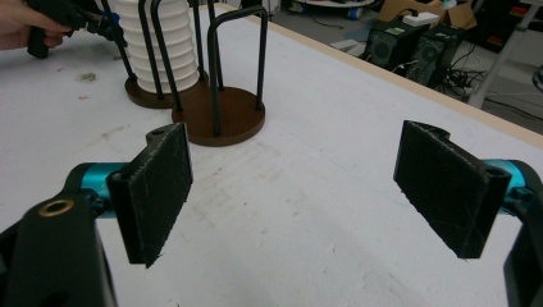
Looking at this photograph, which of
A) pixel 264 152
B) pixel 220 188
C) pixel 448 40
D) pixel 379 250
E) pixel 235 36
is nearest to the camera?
pixel 379 250

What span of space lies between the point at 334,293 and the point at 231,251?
8.0cm

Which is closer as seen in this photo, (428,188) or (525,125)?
(428,188)

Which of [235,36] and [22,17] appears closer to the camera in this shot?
[22,17]

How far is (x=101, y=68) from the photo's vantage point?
411mm

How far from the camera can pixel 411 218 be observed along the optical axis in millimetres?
241

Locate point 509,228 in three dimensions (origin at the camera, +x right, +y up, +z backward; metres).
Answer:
(0.205, -0.065, -0.238)

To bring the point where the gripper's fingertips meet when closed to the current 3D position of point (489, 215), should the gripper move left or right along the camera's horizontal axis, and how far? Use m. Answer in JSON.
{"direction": "right", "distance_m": 0.048}

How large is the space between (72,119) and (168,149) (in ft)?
1.00

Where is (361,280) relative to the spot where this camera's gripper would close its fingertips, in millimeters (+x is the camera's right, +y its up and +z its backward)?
(56, -86, -88)

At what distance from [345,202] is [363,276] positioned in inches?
2.60

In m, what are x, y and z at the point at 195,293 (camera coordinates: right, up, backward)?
(-0.052, -0.096, -0.188)

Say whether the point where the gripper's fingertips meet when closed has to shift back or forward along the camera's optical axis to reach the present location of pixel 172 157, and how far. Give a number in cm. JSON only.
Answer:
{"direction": "back", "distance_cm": 2.0}

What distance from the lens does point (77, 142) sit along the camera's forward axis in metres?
0.29

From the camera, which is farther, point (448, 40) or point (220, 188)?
point (448, 40)

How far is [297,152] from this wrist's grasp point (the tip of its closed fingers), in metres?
0.18

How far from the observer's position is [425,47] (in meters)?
1.52

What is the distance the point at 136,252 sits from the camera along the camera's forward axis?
0.240ft

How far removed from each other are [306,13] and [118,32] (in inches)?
120.20

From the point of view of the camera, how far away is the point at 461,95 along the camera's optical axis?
5.442 ft

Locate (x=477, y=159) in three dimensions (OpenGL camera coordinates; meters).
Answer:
(0.058, -0.002, -0.078)

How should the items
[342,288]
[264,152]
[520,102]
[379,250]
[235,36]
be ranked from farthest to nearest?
[520,102]
[235,36]
[264,152]
[379,250]
[342,288]

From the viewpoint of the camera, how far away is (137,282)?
192mm

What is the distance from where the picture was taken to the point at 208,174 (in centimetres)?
26.6

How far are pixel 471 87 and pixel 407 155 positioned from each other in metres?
2.02

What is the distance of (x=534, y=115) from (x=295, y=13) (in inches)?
89.77

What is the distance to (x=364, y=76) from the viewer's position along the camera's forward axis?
0.43 m
